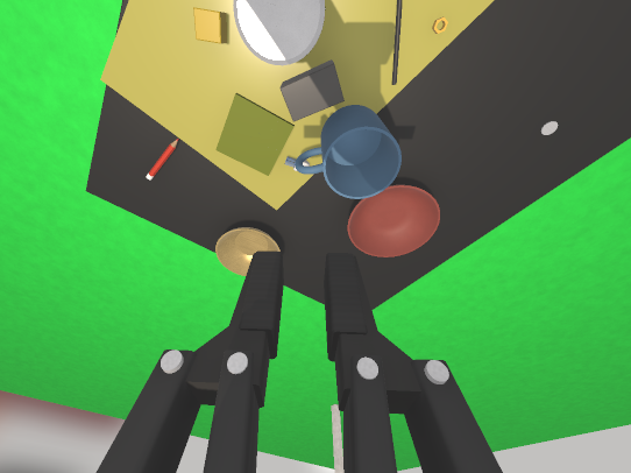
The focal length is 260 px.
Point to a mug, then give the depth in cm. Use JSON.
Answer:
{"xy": [355, 154], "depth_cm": 38.5}

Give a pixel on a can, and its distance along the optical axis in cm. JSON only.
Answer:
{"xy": [278, 5], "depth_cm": 19.6}

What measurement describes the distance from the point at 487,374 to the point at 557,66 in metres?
2.643

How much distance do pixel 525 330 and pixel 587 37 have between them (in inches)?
83.14

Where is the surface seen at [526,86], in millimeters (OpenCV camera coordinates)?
(261, -188, 342)

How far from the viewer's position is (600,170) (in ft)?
3.808

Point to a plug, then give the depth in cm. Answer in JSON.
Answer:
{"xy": [291, 160], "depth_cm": 38.1}

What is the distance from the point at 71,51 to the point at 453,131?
1233 mm

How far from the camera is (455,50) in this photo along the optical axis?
0.314 meters

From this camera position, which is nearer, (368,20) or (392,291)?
(368,20)

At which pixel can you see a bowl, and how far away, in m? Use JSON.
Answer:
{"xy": [394, 221], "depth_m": 0.467}

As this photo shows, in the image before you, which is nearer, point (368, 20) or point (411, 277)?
point (368, 20)

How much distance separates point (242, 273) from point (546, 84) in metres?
0.530

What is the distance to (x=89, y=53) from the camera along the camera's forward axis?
2.689 ft

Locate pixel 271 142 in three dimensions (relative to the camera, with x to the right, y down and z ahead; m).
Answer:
(-0.065, -0.136, 0.367)

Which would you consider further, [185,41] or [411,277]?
[411,277]

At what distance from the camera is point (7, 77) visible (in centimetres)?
85.3

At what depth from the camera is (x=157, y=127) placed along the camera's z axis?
35.6cm

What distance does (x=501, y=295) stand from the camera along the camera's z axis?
167.2 cm

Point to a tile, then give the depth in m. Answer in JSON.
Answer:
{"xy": [253, 135], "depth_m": 0.359}

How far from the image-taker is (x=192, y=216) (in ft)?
1.497

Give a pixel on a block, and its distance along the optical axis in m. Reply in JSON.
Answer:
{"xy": [312, 91], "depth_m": 0.295}

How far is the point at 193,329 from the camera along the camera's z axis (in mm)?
1914
